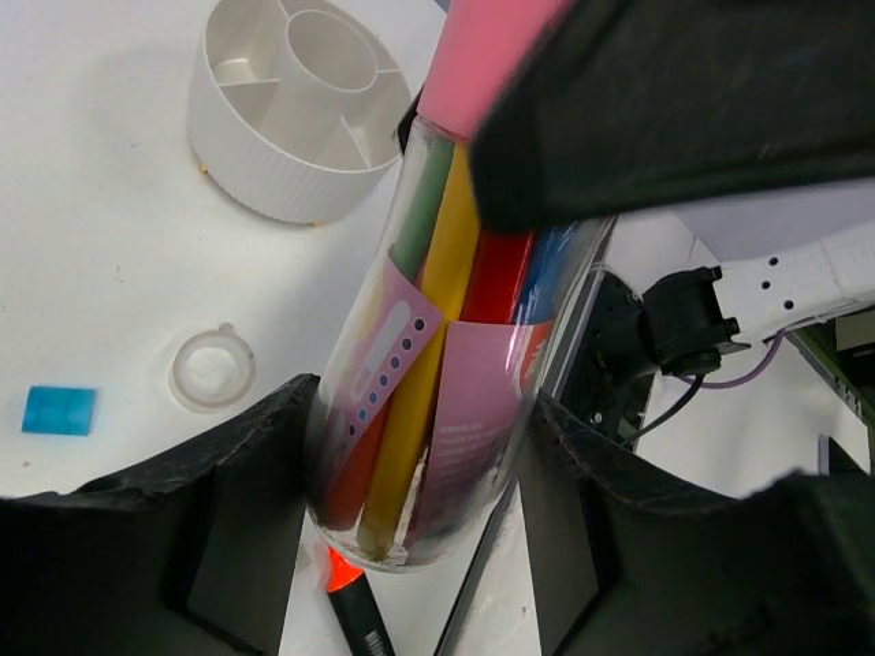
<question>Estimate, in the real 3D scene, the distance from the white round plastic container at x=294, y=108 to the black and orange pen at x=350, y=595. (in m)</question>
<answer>Approximately 0.314 m.</answer>
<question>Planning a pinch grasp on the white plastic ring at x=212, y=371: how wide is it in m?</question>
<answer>Approximately 0.056 m.</answer>
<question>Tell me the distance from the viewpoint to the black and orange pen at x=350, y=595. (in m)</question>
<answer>Approximately 0.342 m.</answer>
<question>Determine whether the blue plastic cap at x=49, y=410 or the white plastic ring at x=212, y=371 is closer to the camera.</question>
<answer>The blue plastic cap.</answer>
